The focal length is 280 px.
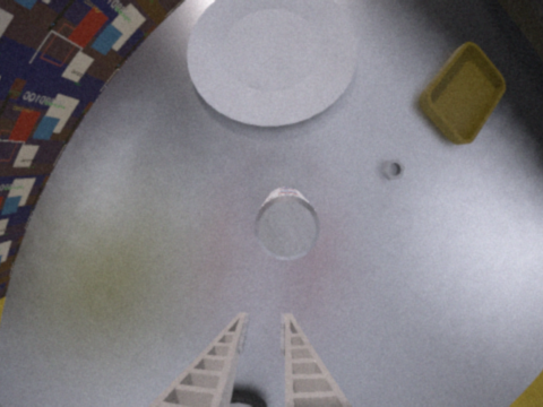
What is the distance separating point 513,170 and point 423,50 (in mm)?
243

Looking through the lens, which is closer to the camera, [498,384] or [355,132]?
[355,132]

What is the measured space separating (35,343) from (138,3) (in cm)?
90.2

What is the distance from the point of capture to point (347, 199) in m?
0.342

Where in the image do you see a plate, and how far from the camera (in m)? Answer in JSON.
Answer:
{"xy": [272, 58], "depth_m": 0.322}

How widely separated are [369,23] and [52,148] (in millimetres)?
968

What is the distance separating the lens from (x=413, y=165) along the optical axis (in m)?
0.333

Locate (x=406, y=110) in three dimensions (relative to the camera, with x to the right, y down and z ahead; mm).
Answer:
(181, -126, 325)

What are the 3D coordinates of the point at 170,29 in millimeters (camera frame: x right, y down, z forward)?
(-150, -250, 326)

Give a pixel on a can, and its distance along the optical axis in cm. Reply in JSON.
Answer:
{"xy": [286, 225], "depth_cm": 21.3}

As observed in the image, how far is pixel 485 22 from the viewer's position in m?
0.296

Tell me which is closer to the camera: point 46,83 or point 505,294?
point 505,294

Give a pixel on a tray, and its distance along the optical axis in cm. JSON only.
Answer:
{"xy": [463, 94], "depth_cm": 31.4}

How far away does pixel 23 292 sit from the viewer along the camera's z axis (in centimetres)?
39.0

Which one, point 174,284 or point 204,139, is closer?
point 204,139

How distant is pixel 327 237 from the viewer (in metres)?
0.349

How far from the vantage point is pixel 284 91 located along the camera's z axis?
326 mm

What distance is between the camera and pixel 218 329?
0.371 m

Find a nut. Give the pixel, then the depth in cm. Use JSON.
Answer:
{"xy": [398, 172], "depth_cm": 32.7}

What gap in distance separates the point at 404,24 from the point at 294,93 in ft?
0.677

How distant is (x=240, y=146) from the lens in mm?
341
